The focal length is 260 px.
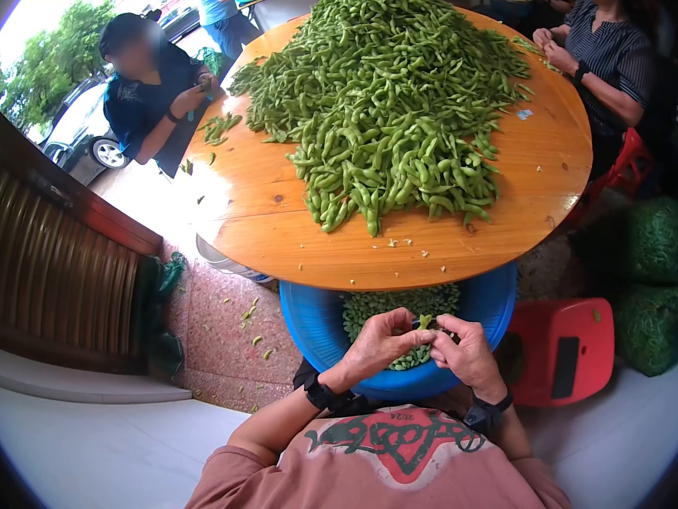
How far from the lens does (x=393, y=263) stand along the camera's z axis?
37.2 cm

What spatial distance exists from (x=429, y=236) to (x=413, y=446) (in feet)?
0.958

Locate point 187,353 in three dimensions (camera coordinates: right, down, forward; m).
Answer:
(-0.843, 0.565, 1.200)

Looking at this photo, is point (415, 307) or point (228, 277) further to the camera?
point (228, 277)

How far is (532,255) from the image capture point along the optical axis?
3.420ft

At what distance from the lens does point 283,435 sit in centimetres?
31.0

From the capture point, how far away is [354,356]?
320mm

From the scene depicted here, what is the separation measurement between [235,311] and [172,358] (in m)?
0.510

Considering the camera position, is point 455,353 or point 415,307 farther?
point 415,307

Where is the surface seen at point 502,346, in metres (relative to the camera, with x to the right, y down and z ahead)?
(0.724, 0.421, 0.943)

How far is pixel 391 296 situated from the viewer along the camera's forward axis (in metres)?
0.546

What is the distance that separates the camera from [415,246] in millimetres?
374

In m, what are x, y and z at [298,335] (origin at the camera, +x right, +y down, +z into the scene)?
(-0.067, 0.135, 0.419)

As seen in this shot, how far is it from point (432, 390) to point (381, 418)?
0.124 metres

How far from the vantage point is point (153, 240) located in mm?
1455

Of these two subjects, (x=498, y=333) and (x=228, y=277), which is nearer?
(x=498, y=333)

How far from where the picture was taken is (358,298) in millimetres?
559

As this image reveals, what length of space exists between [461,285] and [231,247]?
47.7 centimetres

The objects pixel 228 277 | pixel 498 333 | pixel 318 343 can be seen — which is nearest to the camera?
pixel 498 333

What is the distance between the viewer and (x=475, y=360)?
270mm

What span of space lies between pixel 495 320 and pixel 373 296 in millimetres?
263

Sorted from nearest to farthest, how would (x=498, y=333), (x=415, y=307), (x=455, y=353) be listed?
(x=455, y=353), (x=498, y=333), (x=415, y=307)

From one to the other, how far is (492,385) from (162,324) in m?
1.630
